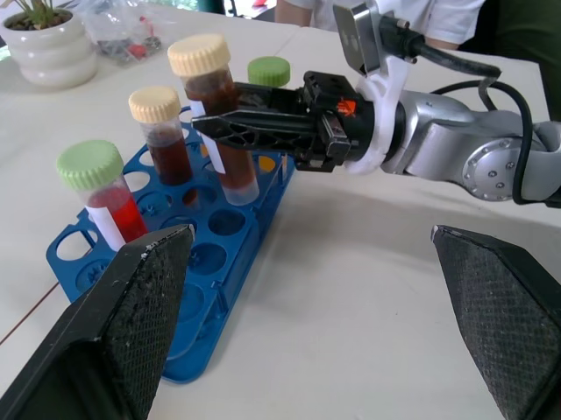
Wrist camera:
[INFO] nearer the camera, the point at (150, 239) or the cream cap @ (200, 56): The point at (150, 239).
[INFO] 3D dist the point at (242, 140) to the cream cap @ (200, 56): 2.2 inches.
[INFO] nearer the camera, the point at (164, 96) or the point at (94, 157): The point at (94, 157).
